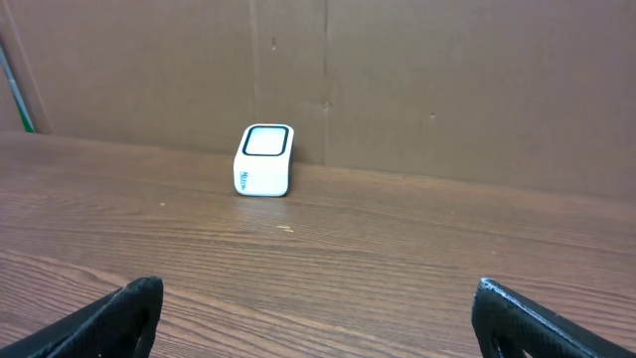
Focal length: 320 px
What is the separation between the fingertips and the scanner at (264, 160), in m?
0.440 m in a straight line.
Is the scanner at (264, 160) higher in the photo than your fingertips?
Yes.
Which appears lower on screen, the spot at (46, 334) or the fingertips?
The spot at (46, 334) is lower in the 2D image.
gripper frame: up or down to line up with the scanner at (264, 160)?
It's down.
